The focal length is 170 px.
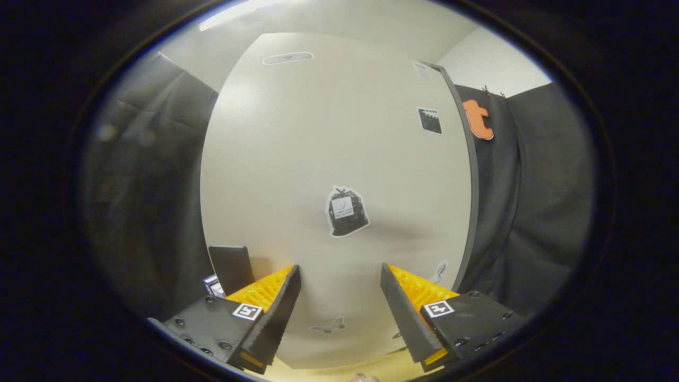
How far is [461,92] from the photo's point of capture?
2.166 ft

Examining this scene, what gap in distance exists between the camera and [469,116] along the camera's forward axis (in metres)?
0.668

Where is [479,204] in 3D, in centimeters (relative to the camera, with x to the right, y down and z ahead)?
(70.4, 3.9, 70.4)

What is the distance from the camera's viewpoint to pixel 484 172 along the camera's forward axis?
26.95 inches

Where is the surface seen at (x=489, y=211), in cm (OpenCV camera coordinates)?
(78.7, 8.7, 68.9)

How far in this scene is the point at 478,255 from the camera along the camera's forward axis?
72.2 centimetres

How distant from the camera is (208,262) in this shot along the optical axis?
22.87 inches

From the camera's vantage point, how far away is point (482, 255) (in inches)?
28.18

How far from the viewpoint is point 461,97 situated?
0.666 m

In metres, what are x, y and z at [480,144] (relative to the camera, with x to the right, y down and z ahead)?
(0.734, -0.331, 0.672)

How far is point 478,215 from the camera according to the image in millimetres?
708

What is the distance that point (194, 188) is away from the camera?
579mm
